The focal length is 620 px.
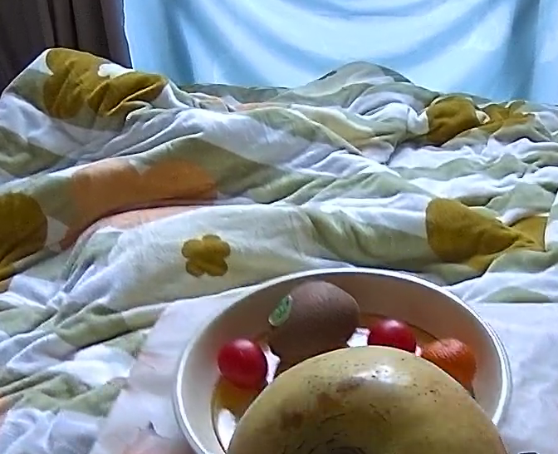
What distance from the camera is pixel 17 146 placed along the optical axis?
1041 millimetres

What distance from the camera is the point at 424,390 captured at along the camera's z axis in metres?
0.114

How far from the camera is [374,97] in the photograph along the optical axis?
1211mm

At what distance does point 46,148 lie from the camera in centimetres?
104.9

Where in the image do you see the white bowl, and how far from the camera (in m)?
(486, 351), 0.344 m

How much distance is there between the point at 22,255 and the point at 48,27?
745 millimetres

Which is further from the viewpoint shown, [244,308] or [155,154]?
[155,154]

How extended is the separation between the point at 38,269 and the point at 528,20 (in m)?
1.238

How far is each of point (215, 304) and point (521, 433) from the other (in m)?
0.241

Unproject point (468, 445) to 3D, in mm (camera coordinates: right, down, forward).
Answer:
(35, 41, 107)

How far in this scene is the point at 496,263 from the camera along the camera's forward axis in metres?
0.710

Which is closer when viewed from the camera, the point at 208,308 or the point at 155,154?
the point at 208,308

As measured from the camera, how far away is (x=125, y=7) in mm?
1533

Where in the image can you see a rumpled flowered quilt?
(286, 193)

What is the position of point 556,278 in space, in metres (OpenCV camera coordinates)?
(0.300, 0.051, 0.622)

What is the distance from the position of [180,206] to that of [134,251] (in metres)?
0.145

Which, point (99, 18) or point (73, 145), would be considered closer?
point (73, 145)

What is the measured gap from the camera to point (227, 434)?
33.5 centimetres

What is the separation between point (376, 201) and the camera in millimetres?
853
